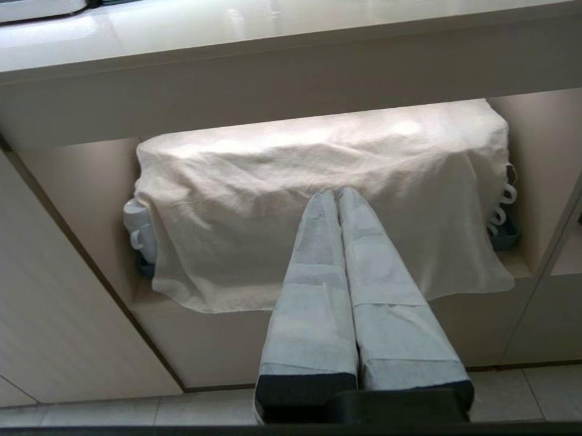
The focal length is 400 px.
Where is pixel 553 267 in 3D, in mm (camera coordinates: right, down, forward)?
(492, 92, 717)

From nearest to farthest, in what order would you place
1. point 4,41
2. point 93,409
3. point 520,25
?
1. point 520,25
2. point 4,41
3. point 93,409

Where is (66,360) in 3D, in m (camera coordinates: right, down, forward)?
(-0.512, 0.326, 0.914)

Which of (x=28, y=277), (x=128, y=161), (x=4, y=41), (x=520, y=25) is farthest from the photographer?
(x=128, y=161)

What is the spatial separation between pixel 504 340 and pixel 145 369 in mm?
848

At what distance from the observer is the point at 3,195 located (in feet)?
1.905

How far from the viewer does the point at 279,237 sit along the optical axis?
77.8 cm

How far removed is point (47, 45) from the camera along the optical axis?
521mm

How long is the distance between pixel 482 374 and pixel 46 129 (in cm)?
108.1

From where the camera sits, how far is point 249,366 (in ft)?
3.172

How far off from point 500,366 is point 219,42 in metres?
1.012

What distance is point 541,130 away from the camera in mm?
662

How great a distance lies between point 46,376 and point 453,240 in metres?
0.993

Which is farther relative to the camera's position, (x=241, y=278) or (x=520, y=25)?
(x=241, y=278)

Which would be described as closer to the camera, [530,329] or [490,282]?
[490,282]

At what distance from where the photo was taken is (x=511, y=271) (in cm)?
75.1

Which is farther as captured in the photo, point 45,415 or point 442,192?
point 45,415

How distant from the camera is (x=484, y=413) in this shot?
94.1cm

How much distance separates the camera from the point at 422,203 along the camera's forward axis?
2.365 feet

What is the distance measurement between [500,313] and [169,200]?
2.369 ft

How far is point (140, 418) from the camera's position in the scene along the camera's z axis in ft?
3.431

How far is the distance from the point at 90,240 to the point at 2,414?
786 millimetres

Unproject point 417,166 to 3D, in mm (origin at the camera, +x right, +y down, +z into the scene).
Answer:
(231, -94, 713)
